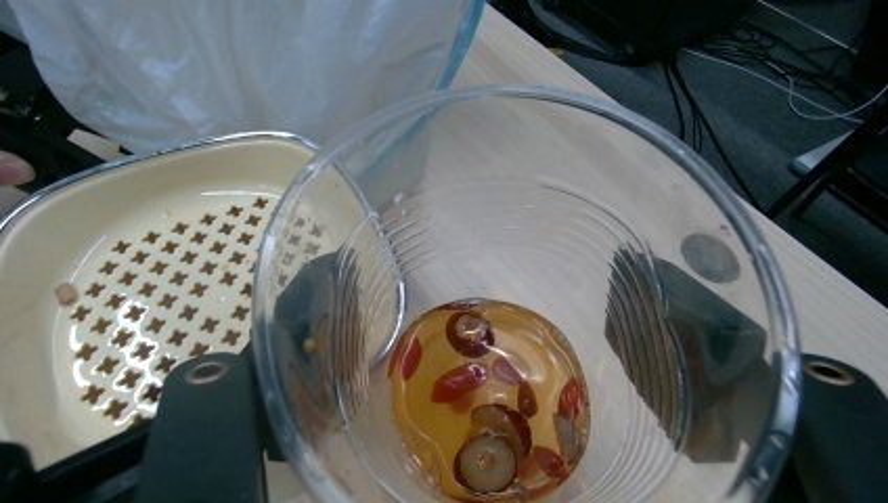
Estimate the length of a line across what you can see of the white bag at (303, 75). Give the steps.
Physical span ~ 20.2 cm
Edges: (42, 75), (453, 75)
Apparent span = 453 - 42 = 411 px
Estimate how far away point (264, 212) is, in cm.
22.4
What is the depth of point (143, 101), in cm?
21.8
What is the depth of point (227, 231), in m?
0.219
